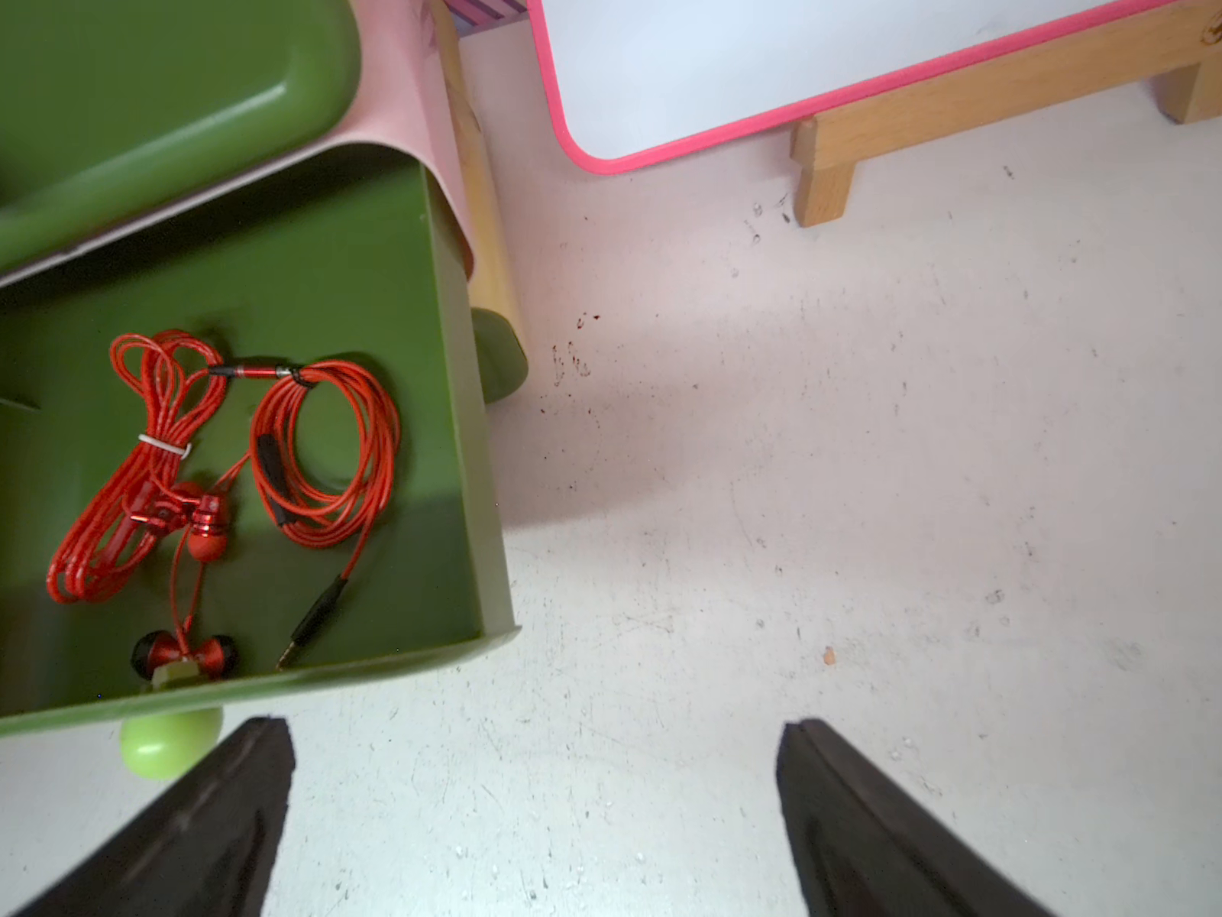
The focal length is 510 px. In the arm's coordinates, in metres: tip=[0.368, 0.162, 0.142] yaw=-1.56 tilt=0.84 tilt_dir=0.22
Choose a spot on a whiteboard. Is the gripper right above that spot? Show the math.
Whiteboard: pixel (667, 78)
Going straight down, the gripper lands at: (614, 701)
Error right in the picture ≈ 0.038 m
Error up in the picture ≈ 0.221 m
Picture right, in the arm's axes = (cos(yaw), sin(yaw)) = (cos(-1.56), sin(-1.56)) = (0.011, -1.000)
Picture up, in the arm's axes = (-sin(yaw), cos(yaw)) = (1.000, 0.011)
Move = error right × picture right + error up × picture up = 0.038 × (0.011, -1.000) + 0.221 × (1.000, 0.011) = (0.221, -0.036) m
New position = tip + move = (0.368, 0.162) + (0.221, -0.036) = (0.589, 0.126) m
Length of the move = √(0.221² + (-0.036)²) = 0.224 m
Lined up (within 0.02 m)? 0.224 ≥ 0.02, so no
